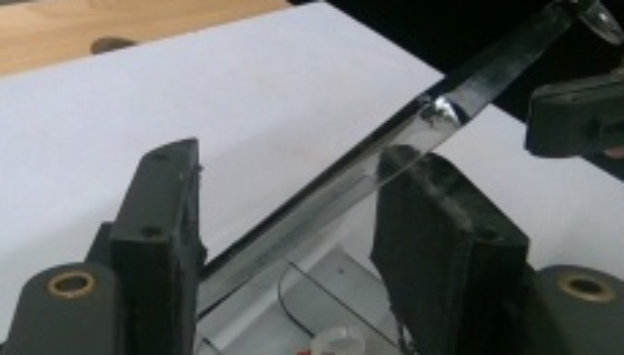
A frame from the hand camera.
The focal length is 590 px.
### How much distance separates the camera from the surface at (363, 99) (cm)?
45.6

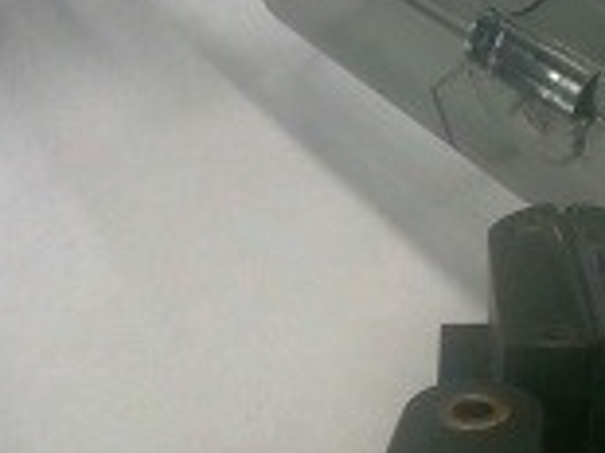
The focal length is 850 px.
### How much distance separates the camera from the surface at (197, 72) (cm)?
20.3

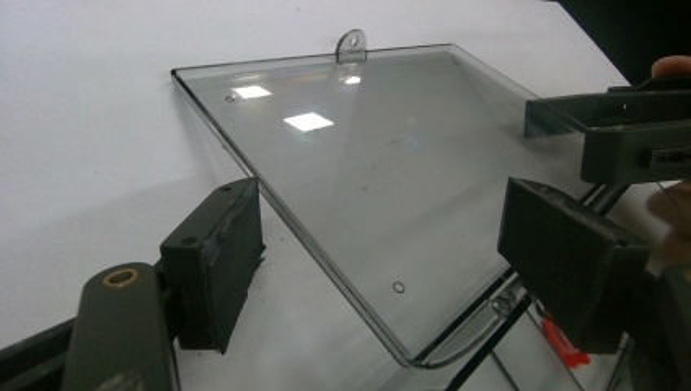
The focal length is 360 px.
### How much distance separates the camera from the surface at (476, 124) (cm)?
20.6

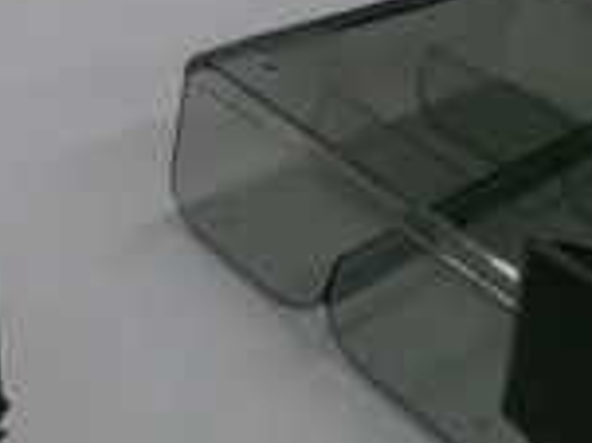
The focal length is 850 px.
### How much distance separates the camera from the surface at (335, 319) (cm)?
21.6

